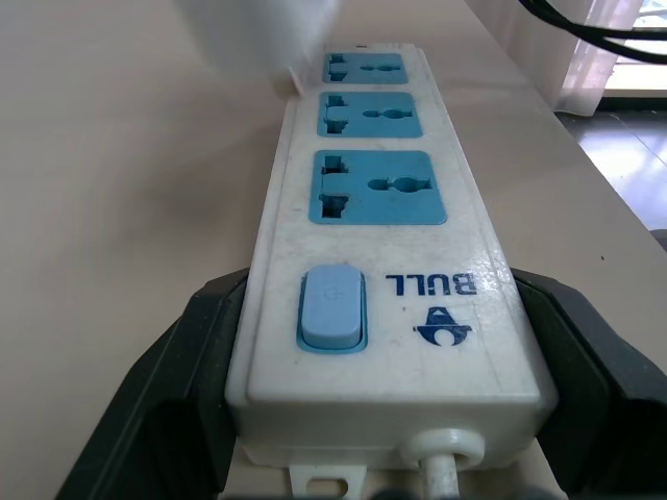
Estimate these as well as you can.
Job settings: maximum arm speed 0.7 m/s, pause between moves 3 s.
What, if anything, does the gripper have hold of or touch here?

A white power strip

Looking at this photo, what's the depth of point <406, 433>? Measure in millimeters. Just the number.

73

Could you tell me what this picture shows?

A white power strip with blue outlets and a blue switch sits between the dark jaws of a gripper, above a pale tabletop.

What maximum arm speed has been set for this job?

The maximum arm speed is set to 0.7 m/s.

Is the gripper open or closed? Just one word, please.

Open

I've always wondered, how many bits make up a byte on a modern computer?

A byte on a modern computer is made up of eight bits.

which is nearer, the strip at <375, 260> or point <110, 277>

strip at <375, 260>

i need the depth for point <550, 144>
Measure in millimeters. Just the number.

185

